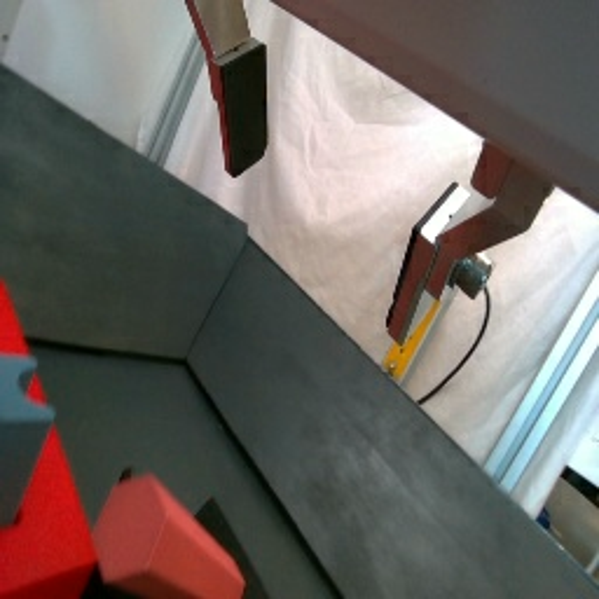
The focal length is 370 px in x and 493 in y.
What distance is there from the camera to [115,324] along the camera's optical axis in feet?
1.433

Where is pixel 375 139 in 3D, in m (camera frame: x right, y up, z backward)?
(0.153, 0.225, -0.674)

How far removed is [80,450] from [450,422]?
48.0cm

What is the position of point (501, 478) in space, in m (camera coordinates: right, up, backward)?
(0.274, -0.173, -0.475)

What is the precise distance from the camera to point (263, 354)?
52.6 cm

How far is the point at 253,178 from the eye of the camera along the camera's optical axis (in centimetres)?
80.4

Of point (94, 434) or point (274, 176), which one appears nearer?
point (94, 434)

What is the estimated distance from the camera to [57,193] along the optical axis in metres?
0.397

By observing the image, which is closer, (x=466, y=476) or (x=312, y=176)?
(x=466, y=476)

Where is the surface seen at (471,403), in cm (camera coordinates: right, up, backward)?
(26.3, -11.2, -53.6)

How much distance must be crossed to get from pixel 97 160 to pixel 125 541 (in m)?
0.394

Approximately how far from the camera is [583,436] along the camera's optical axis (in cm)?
45.4

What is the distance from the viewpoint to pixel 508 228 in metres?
0.086

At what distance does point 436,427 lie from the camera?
0.466m

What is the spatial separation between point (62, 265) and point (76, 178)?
80 mm

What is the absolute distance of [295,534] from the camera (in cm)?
40.4

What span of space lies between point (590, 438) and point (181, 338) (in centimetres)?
54.0

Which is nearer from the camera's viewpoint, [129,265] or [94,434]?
[94,434]

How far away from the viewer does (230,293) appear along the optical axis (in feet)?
1.942

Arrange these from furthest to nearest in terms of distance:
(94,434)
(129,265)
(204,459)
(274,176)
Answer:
1. (274,176)
2. (129,265)
3. (204,459)
4. (94,434)

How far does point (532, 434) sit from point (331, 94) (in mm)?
570

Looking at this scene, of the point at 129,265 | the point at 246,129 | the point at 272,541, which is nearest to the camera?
the point at 246,129

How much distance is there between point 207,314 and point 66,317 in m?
0.209
